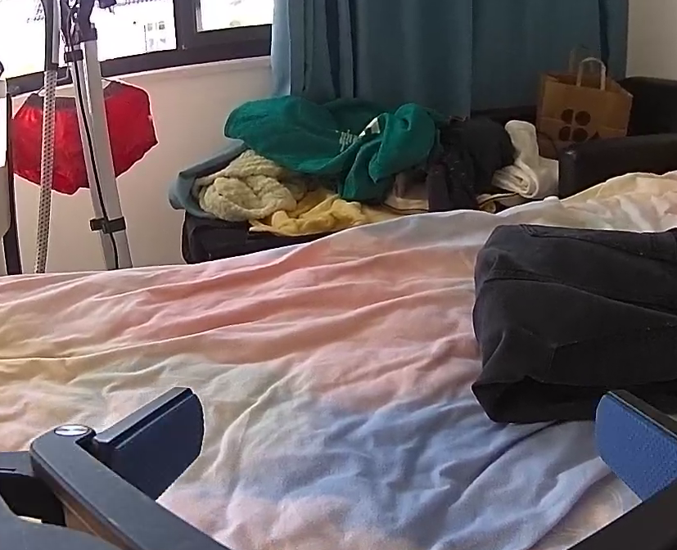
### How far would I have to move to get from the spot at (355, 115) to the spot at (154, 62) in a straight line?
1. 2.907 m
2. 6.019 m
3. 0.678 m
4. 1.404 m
3. 0.678 m

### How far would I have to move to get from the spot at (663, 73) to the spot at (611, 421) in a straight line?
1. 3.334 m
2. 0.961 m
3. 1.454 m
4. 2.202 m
4. 2.202 m

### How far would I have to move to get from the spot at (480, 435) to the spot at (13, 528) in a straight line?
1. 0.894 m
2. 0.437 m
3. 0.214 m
2. 0.437 m

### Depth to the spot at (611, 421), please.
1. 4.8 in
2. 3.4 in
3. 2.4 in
1. 4.8 in

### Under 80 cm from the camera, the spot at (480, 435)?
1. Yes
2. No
1. Yes

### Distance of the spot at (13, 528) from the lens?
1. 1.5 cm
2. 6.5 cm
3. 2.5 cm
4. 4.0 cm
2. 6.5 cm

